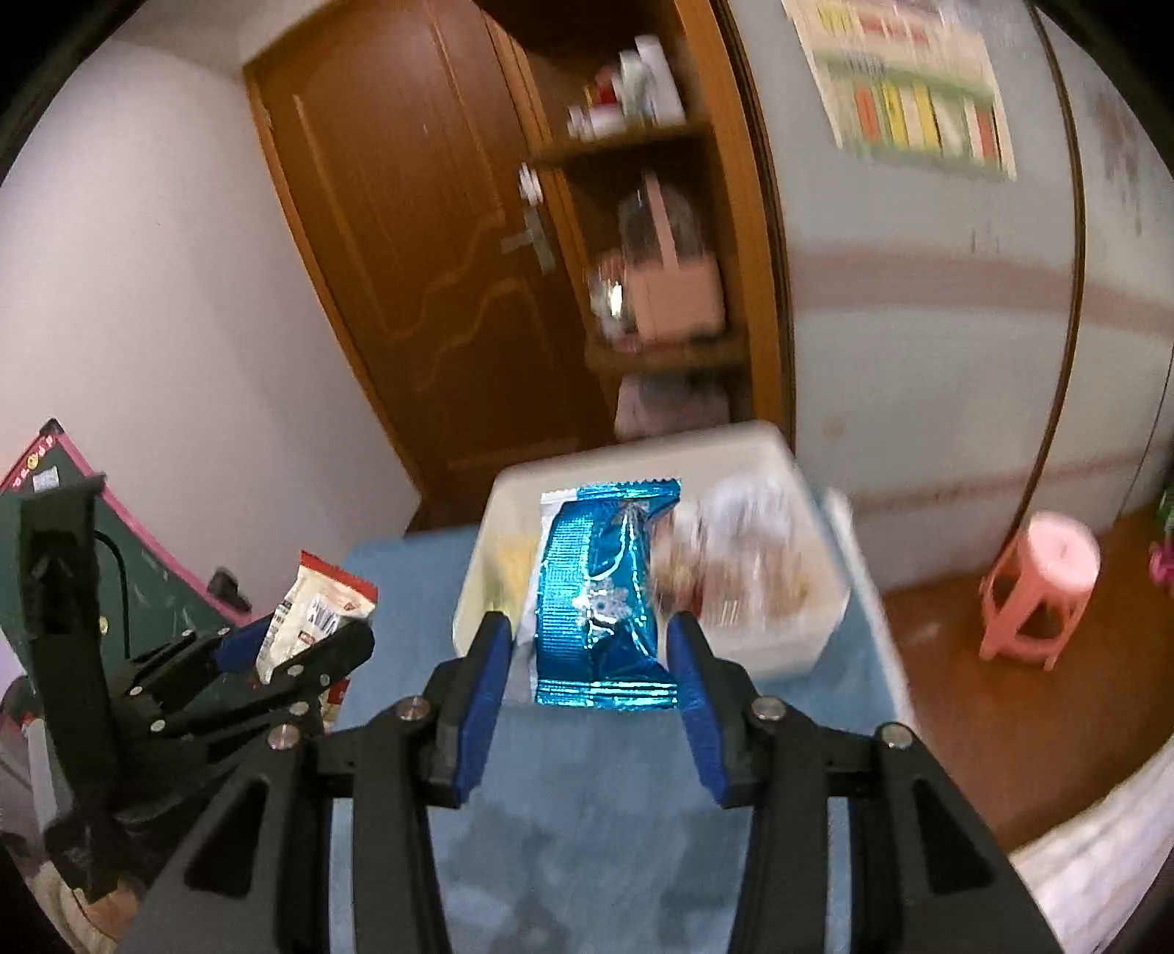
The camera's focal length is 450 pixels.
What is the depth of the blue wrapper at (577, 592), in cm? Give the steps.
True size ≈ 3.2 cm
Edge pixels: (537, 592), (651, 594)
Apparent size = √((651 - 537)² + (594 - 592)²) = 114 px
Depth = focal length × true size / apparent size = 450 × 3.2 / 114 = 12.6 cm
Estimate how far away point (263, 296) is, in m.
0.973
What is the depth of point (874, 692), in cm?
29.1
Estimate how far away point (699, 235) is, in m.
0.684
